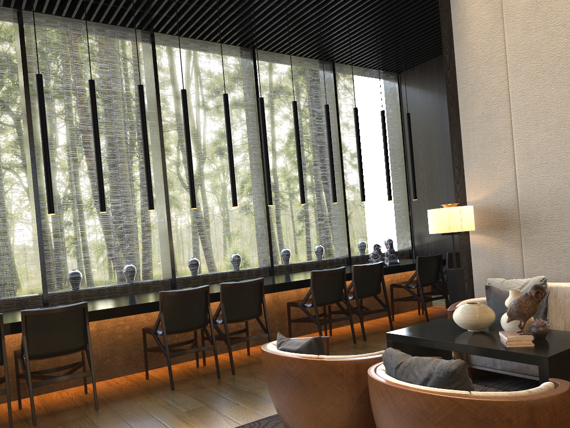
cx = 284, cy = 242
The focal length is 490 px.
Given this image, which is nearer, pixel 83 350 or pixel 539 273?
pixel 539 273

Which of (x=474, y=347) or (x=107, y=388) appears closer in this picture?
(x=474, y=347)

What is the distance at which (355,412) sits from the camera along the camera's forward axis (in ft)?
7.78

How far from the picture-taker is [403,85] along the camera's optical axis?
872 centimetres

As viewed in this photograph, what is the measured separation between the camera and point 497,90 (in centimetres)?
407

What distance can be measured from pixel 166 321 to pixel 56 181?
2.52m

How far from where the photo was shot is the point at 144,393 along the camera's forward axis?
4084 millimetres

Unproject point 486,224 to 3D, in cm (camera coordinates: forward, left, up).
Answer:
(425, -174, 16)

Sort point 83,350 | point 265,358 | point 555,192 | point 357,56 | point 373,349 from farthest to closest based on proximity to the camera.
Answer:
point 357,56
point 373,349
point 83,350
point 555,192
point 265,358

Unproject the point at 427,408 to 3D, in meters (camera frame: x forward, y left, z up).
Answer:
(1.73, -0.50, -0.58)

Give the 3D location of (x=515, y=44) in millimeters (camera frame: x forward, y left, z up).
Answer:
(3922, -1832, 1582)

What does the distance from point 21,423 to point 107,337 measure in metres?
1.16

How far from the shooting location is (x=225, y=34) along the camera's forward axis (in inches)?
257

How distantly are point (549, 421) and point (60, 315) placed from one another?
328cm

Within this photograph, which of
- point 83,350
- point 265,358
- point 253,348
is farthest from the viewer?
point 253,348

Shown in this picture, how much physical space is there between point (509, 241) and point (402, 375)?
2651 millimetres

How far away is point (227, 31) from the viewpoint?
6453mm

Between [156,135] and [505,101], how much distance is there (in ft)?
13.6

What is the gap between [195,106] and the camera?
663cm

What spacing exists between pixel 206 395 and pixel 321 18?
4.87 meters

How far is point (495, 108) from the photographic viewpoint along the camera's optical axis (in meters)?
4.11

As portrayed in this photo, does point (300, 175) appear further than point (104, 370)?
Yes

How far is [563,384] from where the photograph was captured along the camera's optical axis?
183cm
